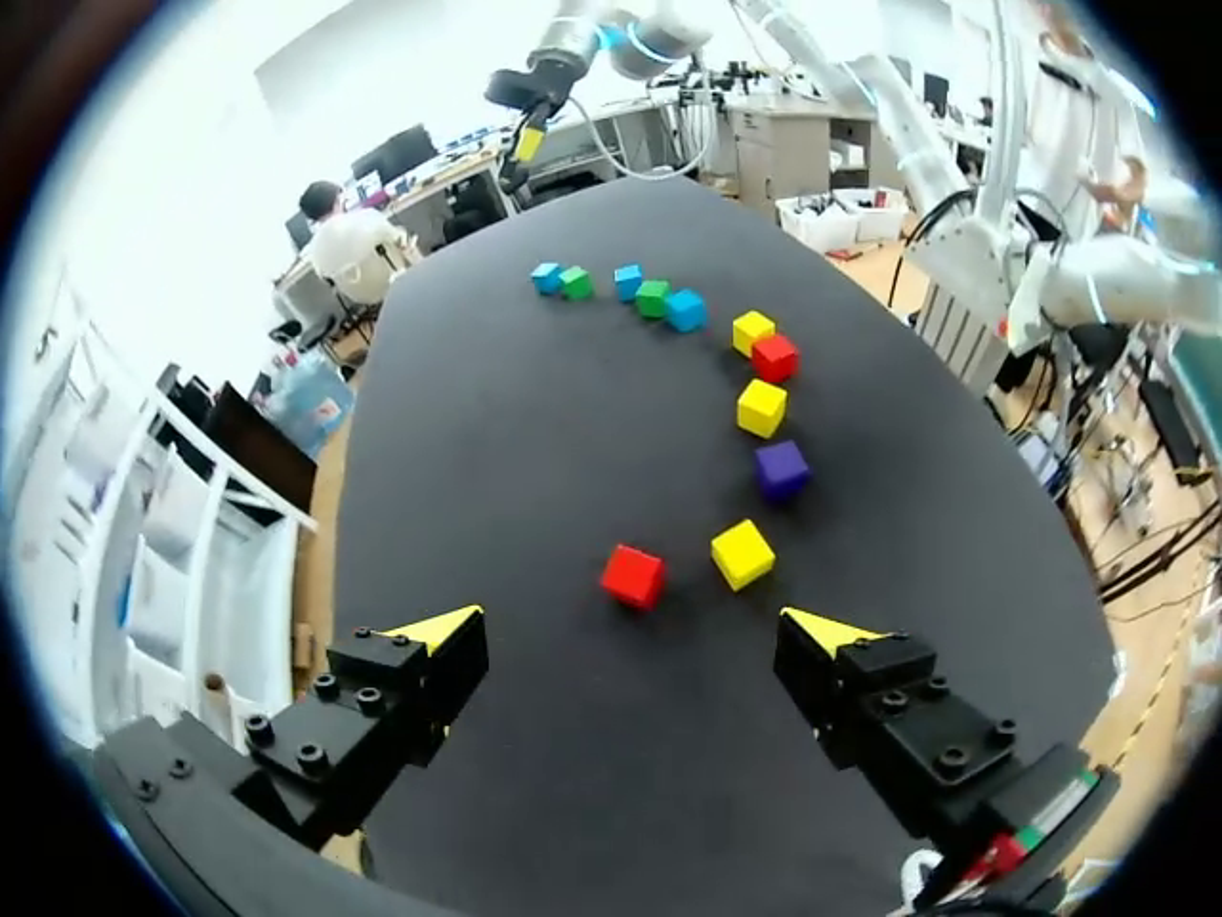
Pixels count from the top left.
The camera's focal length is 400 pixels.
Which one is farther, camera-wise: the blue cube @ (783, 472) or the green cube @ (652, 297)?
green cube
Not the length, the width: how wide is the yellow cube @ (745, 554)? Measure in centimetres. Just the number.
3
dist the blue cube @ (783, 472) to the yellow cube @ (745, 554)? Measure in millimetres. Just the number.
66
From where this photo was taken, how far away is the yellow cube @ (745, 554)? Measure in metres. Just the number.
0.24
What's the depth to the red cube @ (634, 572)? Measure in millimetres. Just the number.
250
